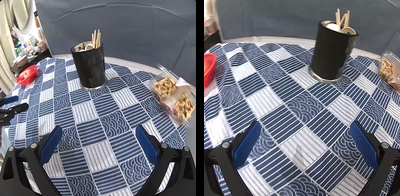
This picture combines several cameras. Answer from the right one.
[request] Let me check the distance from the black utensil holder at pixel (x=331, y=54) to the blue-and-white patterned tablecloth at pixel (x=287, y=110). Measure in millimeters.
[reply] ~175 mm
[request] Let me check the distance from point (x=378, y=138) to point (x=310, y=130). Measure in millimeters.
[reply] ~191 mm
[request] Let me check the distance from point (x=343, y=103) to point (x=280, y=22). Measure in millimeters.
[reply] ~430 mm
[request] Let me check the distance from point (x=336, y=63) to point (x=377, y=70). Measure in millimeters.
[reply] ~289 mm
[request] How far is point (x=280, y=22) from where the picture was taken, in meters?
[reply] ~0.416 m
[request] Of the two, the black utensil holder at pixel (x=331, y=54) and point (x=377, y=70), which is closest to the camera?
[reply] the black utensil holder at pixel (x=331, y=54)
